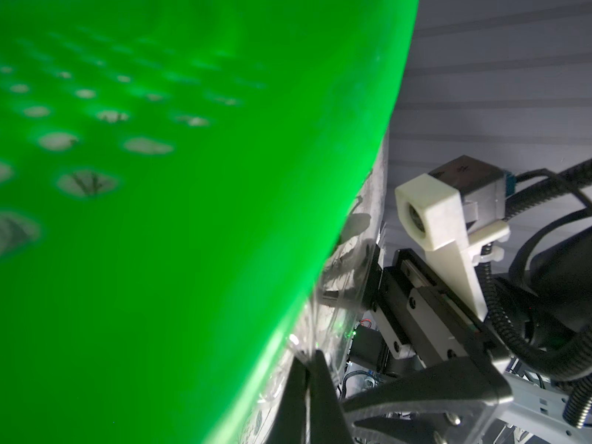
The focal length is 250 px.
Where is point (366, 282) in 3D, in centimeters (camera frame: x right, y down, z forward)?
(6.5, 5.2, 22.6)

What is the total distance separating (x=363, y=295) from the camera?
230 mm

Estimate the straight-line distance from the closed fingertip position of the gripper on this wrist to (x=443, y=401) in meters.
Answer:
0.08

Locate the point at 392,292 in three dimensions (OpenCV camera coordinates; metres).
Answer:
(0.084, 0.056, 0.211)

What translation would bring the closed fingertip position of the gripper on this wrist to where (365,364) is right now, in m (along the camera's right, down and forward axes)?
(0.117, 0.182, 0.334)

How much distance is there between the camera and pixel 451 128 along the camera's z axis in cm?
47.2

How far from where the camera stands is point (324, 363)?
0.09 meters

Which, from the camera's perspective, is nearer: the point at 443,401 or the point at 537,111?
the point at 443,401

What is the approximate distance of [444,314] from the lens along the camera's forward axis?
15.4 cm

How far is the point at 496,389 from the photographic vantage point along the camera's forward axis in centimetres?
11.7

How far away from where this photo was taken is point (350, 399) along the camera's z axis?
13.6 cm

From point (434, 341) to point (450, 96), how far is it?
0.45m

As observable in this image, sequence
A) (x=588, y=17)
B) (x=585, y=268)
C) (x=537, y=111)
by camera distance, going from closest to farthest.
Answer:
1. (x=585, y=268)
2. (x=588, y=17)
3. (x=537, y=111)

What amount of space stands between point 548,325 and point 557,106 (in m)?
0.41

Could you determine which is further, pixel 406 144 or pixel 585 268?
pixel 406 144

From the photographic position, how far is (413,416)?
0.485 ft

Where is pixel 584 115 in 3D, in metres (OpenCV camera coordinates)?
(0.458, -0.159, 0.373)

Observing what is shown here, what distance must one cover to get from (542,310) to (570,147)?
41.6 cm

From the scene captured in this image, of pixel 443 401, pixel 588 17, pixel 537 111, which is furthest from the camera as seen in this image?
pixel 537 111

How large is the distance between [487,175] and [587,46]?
444mm

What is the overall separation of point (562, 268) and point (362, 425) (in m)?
0.16

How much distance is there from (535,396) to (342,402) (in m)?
0.38

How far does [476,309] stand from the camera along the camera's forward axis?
14.9 cm

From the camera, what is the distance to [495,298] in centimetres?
15.5

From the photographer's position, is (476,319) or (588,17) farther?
(588,17)

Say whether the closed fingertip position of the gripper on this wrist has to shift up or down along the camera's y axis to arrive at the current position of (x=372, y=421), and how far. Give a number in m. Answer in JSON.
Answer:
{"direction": "down", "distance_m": 0.056}
